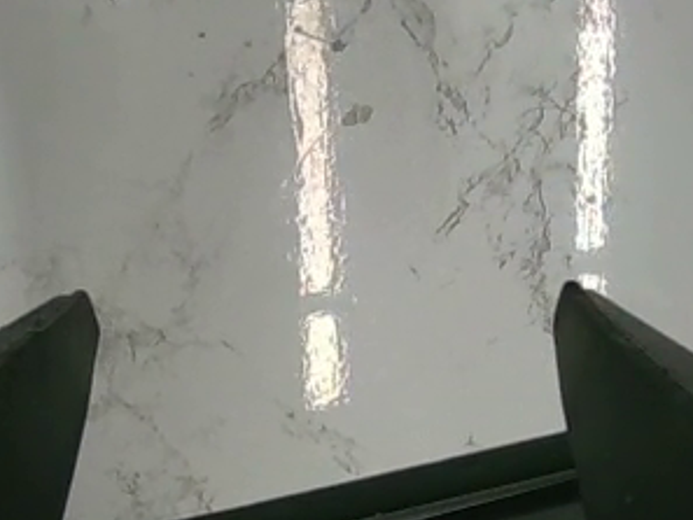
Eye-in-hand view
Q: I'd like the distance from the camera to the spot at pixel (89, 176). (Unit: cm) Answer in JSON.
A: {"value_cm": 28.2}
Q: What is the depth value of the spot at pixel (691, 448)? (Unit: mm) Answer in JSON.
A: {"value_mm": 96}
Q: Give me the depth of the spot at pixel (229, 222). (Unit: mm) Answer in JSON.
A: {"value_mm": 302}
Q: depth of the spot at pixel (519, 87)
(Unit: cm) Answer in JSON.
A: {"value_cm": 32.2}
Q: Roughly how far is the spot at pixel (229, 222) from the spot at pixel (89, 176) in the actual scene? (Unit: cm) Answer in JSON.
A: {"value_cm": 4.8}
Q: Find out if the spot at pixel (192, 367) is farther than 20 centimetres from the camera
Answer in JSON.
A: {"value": true}
